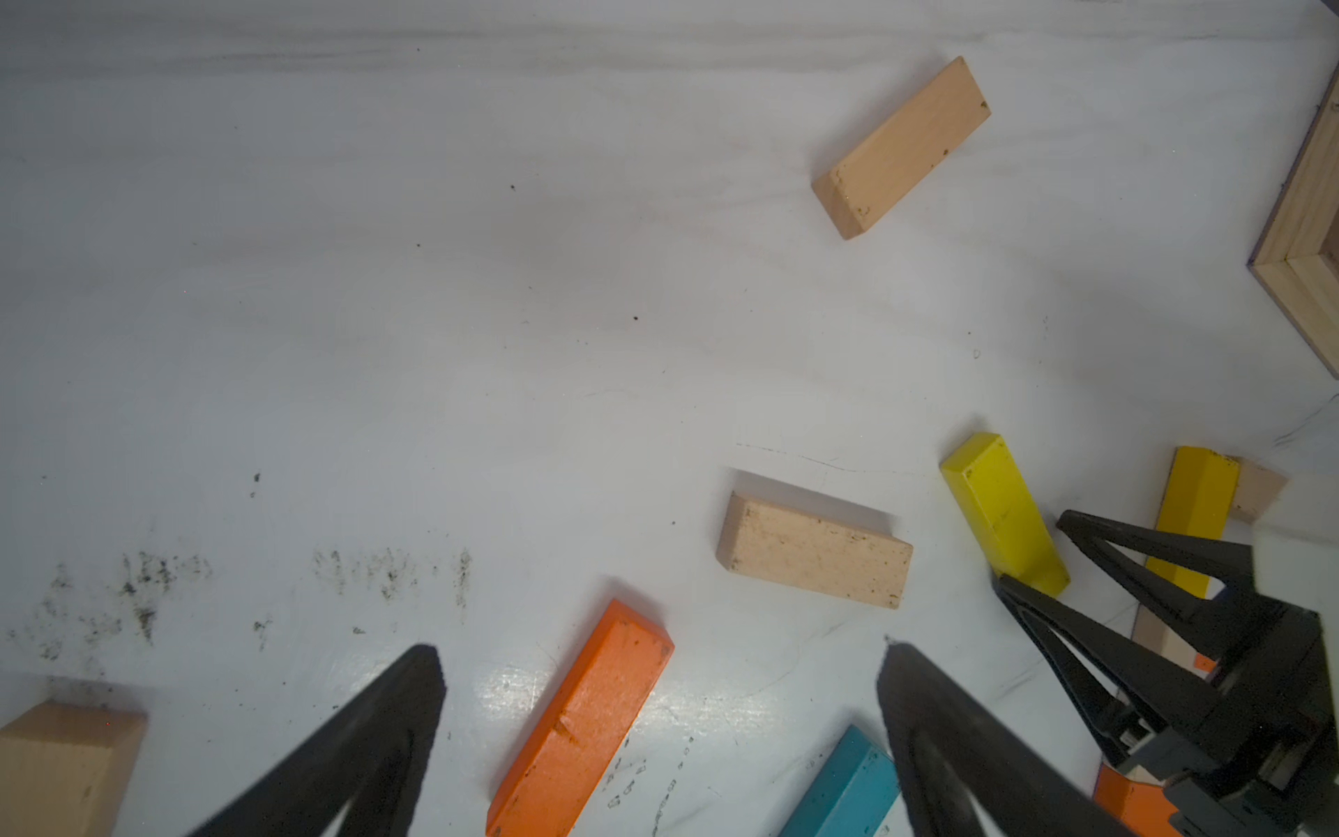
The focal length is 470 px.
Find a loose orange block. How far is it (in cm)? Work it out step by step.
Location: (580, 723)
Opposite edges: (543, 713), (614, 755)
Apparent size = √((614 − 543)² + (755 − 713)²) = 82 px
Physical size ≈ 3.2 cm
Depth = focal length × physical size / apparent size = 470 × 3.2 / 82 = 18.3 cm
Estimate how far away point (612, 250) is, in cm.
18.8
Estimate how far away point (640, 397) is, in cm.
19.4
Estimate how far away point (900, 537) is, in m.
0.229
